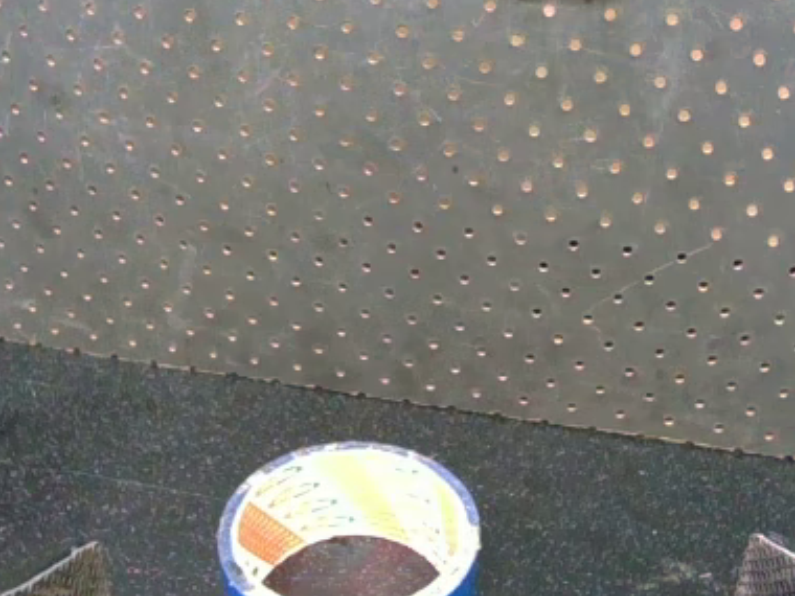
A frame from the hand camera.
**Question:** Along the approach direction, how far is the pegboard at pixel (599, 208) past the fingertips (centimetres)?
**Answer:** 24.0

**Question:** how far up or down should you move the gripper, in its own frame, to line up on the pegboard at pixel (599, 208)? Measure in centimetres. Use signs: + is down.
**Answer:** 2.3

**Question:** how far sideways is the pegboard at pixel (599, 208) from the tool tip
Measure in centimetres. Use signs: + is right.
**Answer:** 7.7

